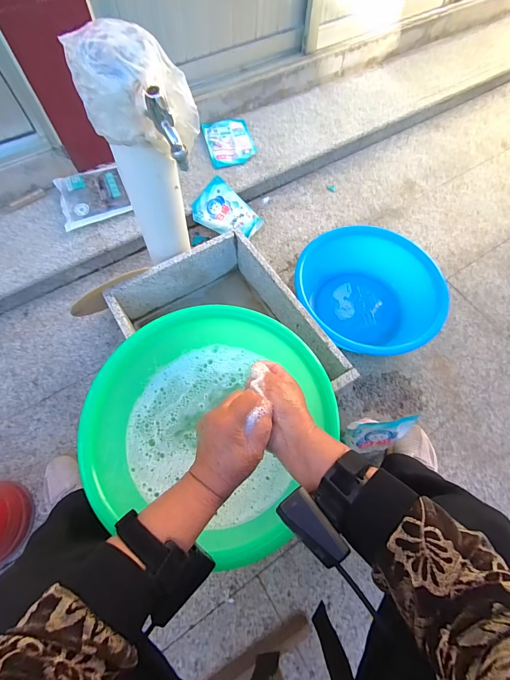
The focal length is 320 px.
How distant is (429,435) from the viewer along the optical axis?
78.4 cm

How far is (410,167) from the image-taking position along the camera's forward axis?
117.2cm

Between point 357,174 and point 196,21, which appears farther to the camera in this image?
point 357,174

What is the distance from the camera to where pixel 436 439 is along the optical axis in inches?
30.66

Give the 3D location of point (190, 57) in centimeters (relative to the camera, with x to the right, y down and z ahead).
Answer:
(-19.6, -85.5, 96.0)

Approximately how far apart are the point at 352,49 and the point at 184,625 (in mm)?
1819

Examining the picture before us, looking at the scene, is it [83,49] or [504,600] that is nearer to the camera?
[504,600]

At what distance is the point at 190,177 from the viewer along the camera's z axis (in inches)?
40.22

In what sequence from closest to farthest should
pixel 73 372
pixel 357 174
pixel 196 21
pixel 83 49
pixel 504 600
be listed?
pixel 504 600
pixel 83 49
pixel 73 372
pixel 196 21
pixel 357 174

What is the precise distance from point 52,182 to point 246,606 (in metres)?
1.199

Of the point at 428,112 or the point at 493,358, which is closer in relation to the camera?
the point at 493,358

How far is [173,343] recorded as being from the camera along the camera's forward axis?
1.929ft

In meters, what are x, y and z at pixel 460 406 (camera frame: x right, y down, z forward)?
(0.522, 0.168, 0.807)

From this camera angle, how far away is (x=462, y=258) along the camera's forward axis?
1007mm

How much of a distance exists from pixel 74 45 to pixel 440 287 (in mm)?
859

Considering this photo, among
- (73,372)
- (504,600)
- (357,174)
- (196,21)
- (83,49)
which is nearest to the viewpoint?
(504,600)

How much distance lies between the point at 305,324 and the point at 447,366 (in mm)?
436

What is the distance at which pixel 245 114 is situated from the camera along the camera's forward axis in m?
1.138

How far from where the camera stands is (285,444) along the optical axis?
0.347 m

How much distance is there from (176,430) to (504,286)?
1.041 m

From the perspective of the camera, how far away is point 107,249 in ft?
2.960

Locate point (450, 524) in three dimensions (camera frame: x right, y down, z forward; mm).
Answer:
(166, 156, 269)

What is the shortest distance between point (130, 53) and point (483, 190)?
4.029ft
